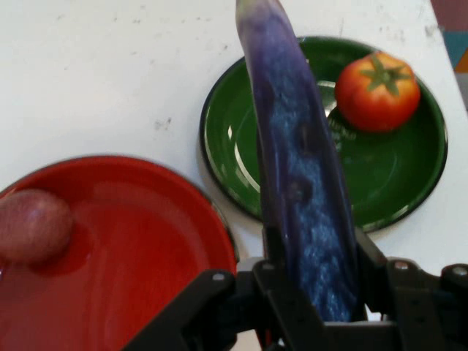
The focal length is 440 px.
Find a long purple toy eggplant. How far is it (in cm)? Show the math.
Position in the image: (308, 206)
Endpoints: (260, 165), (336, 154)
Apparent span = √((336 − 260)² + (165 − 154)²) = 77 px
Real span ≈ 3.0 cm
Distance from the camera = focal length × real span / apparent span = 440 × 3.0 / 77 = 17.1 cm
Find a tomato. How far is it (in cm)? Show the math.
Position in the image: (377, 93)
Endpoints: (360, 59), (394, 128)
Apparent span = √((394 − 360)² + (128 − 59)²) = 77 px
Real span ≈ 7.0 cm
Distance from the camera = focal length × real span / apparent span = 440 × 7.0 / 77 = 40.0 cm
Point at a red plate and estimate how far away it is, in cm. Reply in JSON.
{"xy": [147, 233], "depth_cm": 40.2}
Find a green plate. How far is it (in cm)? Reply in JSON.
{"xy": [393, 170], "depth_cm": 42.0}
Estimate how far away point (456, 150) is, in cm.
43.2
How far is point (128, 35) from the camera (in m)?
0.523
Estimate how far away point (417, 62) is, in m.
0.483
